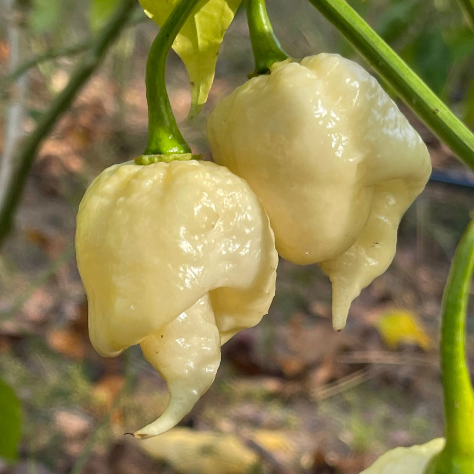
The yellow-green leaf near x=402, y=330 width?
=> 2.5 centimeters wide.
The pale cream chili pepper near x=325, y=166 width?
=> 3.8 centimeters wide.
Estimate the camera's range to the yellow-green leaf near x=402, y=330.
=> It's 50.6 centimeters away.
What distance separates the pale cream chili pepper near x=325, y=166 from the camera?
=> Maybe 18.5 centimeters.
